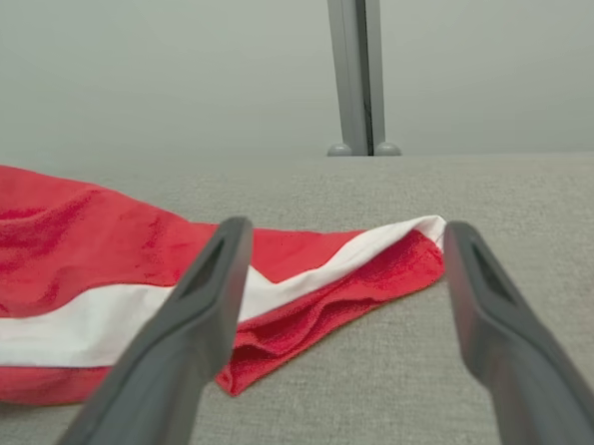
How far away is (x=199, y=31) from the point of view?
66.9 cm

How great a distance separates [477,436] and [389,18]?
54.8cm

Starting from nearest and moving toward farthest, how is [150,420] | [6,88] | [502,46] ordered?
1. [150,420]
2. [502,46]
3. [6,88]

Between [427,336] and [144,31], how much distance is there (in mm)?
629

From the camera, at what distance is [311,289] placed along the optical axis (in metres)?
0.227

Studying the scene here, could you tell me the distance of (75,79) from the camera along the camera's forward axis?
2.486 ft

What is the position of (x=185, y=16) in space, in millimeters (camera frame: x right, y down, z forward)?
(-149, -277, 662)

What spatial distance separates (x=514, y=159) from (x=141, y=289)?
0.287m

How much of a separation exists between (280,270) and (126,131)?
2.013 feet

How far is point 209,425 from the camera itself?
201 millimetres

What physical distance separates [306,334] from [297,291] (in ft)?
0.067

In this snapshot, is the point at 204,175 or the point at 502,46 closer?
the point at 204,175

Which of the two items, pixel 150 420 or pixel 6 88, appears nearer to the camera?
pixel 150 420

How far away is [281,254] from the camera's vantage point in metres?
0.269

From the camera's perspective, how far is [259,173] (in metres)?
0.402

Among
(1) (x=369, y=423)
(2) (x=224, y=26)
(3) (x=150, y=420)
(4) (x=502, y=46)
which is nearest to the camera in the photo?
(3) (x=150, y=420)

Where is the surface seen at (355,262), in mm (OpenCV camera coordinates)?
(29, 19, 235)

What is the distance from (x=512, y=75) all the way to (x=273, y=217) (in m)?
0.438

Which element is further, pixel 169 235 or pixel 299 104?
pixel 299 104

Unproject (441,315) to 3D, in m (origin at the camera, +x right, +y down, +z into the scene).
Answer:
(0.068, 0.044, 0.226)

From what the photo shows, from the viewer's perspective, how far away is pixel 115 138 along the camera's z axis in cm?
79.9

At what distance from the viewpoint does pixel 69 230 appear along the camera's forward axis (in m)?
0.261

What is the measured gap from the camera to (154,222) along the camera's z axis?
0.263 metres
